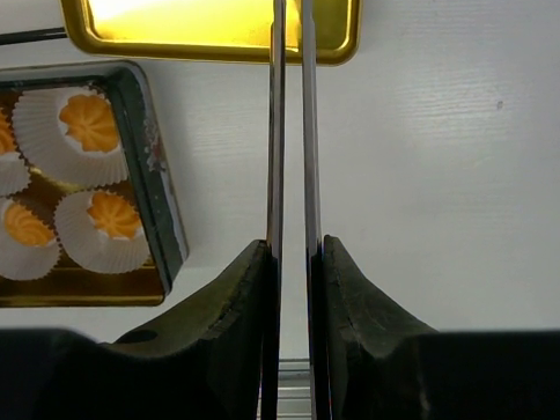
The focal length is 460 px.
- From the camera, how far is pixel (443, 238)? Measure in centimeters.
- 35.4 centimeters
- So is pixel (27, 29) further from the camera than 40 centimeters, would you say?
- no
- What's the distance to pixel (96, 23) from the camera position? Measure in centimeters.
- 27.6 centimeters
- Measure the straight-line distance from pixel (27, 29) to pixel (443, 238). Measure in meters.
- 0.331 meters
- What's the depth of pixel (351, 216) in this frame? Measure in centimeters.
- 35.4 centimeters
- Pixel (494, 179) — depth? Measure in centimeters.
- 32.4 centimeters
